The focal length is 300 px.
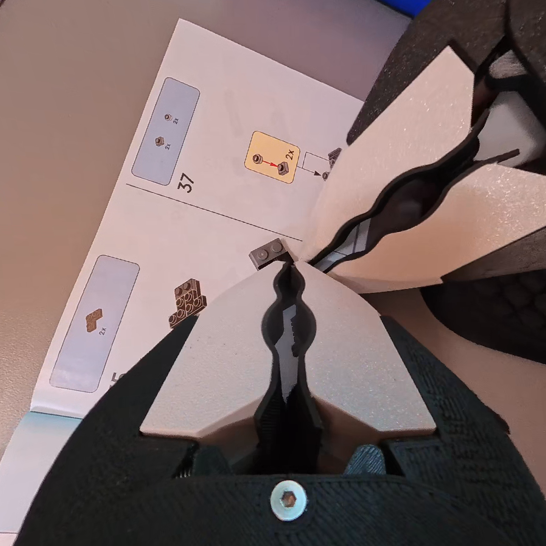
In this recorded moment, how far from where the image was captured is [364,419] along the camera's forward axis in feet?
0.20

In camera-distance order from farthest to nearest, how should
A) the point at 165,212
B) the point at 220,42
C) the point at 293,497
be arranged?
the point at 220,42 → the point at 165,212 → the point at 293,497

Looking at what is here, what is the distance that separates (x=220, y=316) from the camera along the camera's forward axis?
0.10 m

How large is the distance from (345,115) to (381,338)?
147 millimetres

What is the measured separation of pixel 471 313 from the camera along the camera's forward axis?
155 mm

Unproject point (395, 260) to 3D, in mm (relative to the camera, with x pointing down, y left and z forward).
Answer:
(-4, -47, 114)

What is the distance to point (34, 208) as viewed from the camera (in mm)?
137

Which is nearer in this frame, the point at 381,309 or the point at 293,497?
the point at 293,497

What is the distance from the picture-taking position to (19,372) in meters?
0.12

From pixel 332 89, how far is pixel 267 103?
1.67 inches

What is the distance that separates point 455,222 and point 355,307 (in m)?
0.05

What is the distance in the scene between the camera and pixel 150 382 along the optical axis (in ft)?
0.24

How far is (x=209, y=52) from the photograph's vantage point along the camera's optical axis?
0.17 metres

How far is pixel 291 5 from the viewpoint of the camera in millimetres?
189

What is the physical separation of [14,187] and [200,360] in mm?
120

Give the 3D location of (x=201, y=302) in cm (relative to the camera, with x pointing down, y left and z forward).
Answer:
(1.5, 3.2, 14.3)

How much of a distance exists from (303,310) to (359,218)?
1.71 inches

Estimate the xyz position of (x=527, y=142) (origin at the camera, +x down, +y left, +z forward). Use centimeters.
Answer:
(-4.3, -8.5, 10.0)

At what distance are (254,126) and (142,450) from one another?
156mm

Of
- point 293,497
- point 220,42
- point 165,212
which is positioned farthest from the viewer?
point 220,42

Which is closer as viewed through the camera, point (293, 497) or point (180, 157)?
point (293, 497)

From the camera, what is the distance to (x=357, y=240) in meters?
0.17
